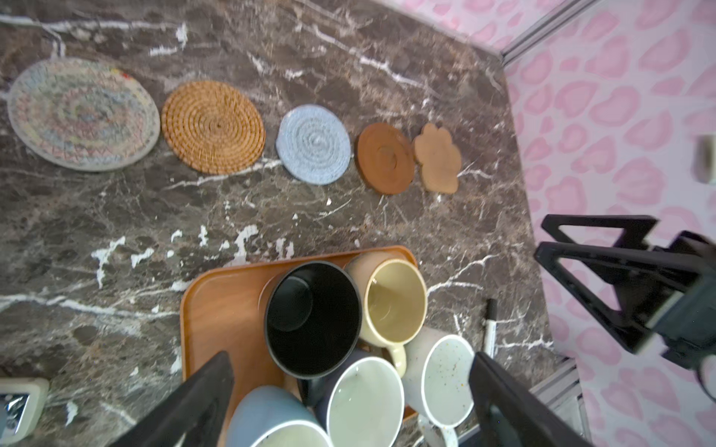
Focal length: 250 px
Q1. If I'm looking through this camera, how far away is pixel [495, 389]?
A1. Pixel [495, 389] sits about 79 mm away.

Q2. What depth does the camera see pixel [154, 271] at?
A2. Estimated at 250 mm.

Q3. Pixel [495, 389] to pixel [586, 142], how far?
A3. The distance is about 710 mm.

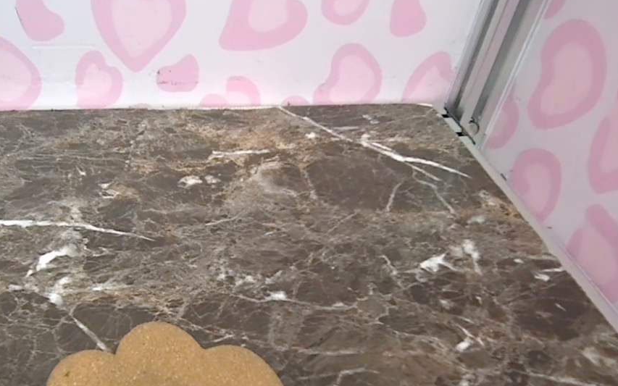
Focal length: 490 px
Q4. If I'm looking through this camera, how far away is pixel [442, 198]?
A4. Pixel [442, 198] sits about 354 mm away.

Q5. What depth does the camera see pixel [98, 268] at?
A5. Estimated at 250 mm.

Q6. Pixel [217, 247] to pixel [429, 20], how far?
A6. The distance is about 288 mm.

